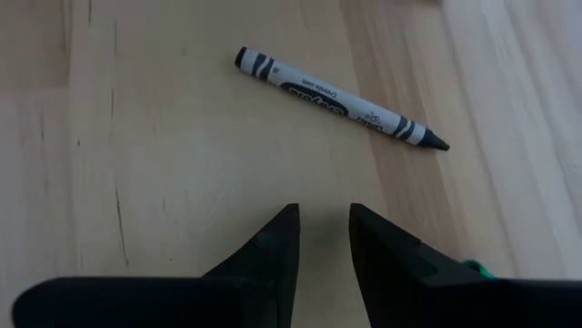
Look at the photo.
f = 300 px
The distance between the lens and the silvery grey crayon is one hundred nine millimetres.
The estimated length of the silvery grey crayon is ninety-one millimetres.
